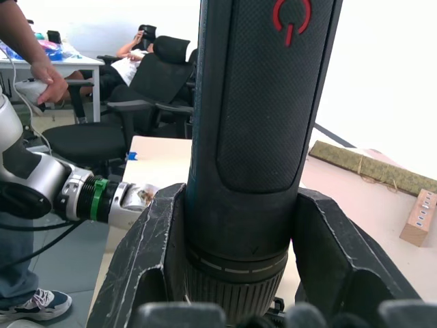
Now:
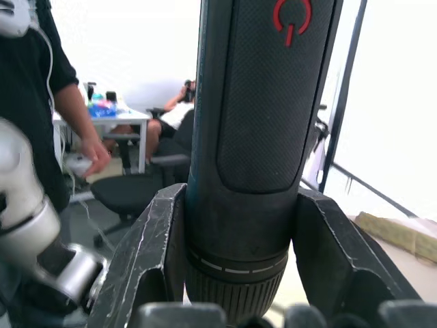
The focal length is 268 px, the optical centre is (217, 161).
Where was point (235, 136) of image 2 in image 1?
moved
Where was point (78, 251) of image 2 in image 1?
[43, 157]
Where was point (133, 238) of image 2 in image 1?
on the gripper
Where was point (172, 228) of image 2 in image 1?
on the gripper
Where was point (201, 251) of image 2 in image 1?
on the gripper
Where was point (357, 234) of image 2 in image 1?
on the gripper
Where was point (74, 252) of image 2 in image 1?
[38, 158]
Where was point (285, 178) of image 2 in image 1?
on the gripper
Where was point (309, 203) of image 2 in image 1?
on the gripper
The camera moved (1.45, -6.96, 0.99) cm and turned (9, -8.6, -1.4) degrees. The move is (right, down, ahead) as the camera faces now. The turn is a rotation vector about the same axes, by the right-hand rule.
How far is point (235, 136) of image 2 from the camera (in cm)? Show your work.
In image 1: it moved, so can't triangulate
Depth by eye ≈ 6.8 cm
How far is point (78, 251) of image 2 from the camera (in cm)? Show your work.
In image 1: (43, 157)
Lens distortion: small
Without the rotation = (43, 157) rotated by (-9, 8.6, 1.4) degrees = (94, 195)
Shift in y = 195 − 251 = -56 px
Pixels from centre = 195 − 161 = 34 px
Depth = (focal length × move down − pixels from centre × move ahead) ÷ shift = (268 × (-6.96) − 34 × 0.99) ÷ (-56) = (-1865.28 − 33.66) ÷ (-56) = -1898.94 ÷ (-56) = 33.9 cm
